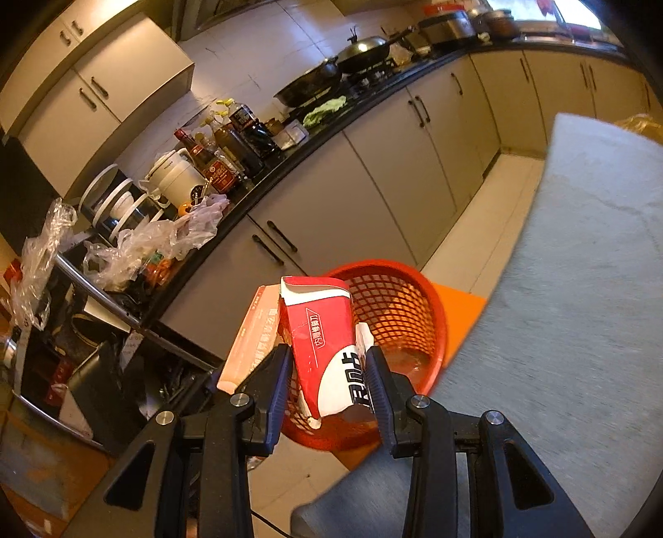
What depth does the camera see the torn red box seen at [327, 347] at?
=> The torn red box seen at [327, 347] sits about 10.8 cm away.
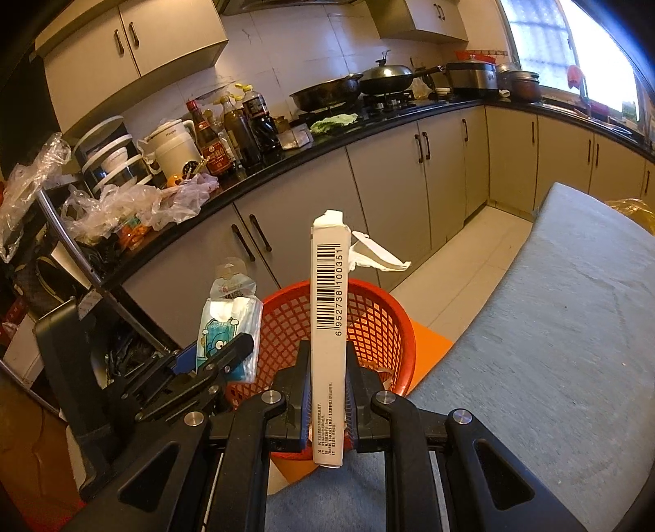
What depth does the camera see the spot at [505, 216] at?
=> The spot at [505, 216] sits about 134.3 cm away.
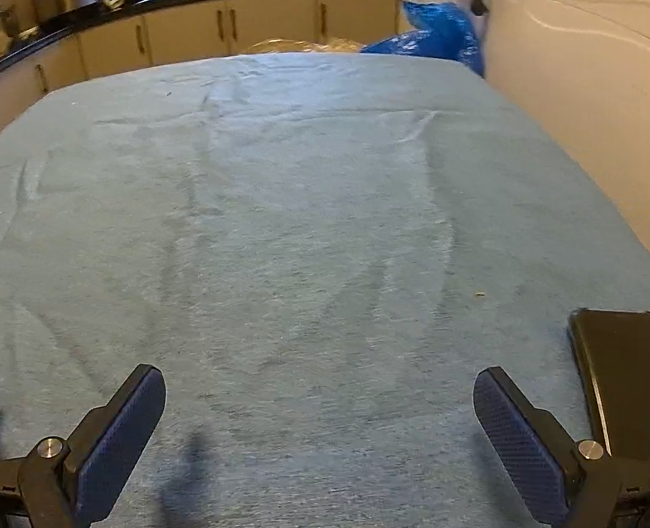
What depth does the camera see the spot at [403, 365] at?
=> The spot at [403, 365] sits about 15.3 cm away.
